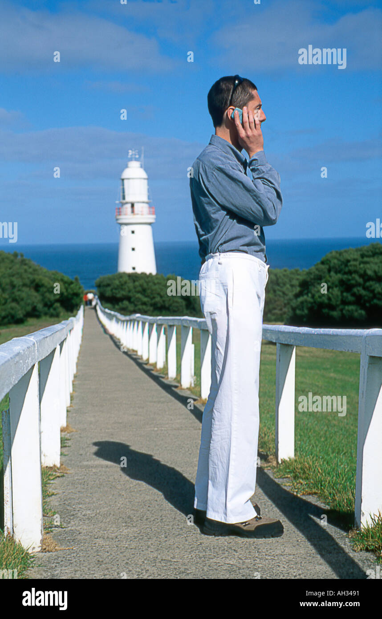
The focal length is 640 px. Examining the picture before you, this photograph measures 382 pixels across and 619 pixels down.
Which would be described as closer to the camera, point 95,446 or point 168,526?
point 168,526

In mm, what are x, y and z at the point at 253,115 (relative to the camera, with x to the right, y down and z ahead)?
(330, -1014, 3363)

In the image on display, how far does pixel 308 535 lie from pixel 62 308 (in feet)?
212

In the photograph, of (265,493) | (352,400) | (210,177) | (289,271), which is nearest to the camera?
(210,177)

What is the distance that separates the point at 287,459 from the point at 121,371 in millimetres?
7815

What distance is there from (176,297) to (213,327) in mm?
61703

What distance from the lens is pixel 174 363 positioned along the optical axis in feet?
33.9

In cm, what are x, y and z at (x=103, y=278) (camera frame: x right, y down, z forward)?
(-976, -349, 7138)

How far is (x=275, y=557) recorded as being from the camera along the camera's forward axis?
9.96 ft

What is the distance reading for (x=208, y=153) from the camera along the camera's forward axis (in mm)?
3377

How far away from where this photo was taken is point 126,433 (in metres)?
6.19

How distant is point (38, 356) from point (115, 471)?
1715mm

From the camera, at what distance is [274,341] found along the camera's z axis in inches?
194

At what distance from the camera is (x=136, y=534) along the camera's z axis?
11.3 ft

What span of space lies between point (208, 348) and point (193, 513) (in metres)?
3.67

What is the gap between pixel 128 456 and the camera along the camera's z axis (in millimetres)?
5234

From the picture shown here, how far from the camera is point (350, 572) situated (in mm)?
2844

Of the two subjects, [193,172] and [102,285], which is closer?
[193,172]

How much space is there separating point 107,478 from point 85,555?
56.6 inches

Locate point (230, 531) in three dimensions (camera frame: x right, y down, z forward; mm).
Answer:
(207, 1152, 3338)

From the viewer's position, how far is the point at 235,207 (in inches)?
128
